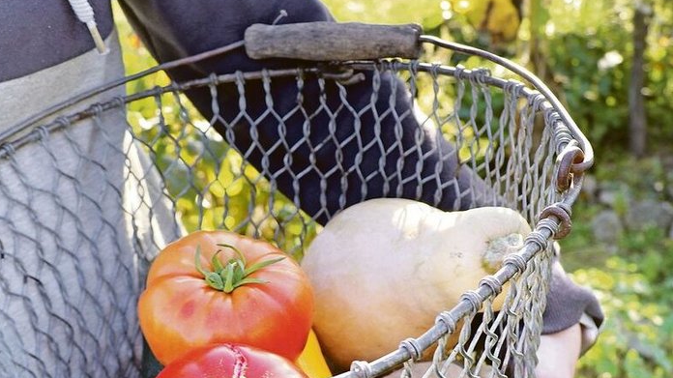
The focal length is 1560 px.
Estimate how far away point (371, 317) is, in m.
0.900
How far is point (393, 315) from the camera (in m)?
0.891
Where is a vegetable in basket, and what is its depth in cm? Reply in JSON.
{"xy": [398, 271], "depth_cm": 88.9}
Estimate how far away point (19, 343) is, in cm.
92.8
